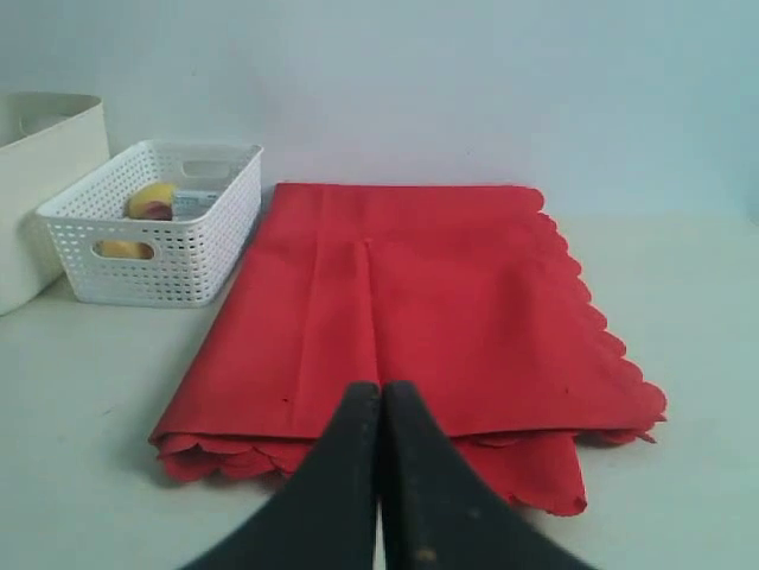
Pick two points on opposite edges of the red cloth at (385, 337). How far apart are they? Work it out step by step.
Real size ≈ 33.1 cm
Opposite edges: (213, 322), (628, 359)
Size in pixels = √((628 - 213)² + (359 - 322)²) = 417 px
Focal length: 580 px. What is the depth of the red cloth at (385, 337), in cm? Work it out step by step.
Depth = focal length · real size / size in pixels = 580 · 33.1 / 417 = 46.0 cm
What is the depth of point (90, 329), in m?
0.497
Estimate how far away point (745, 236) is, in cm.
65.8
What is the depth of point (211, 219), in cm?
50.7
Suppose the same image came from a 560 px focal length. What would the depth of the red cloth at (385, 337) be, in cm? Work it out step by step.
Depth = focal length · real size / size in pixels = 560 · 33.1 / 417 = 44.5 cm
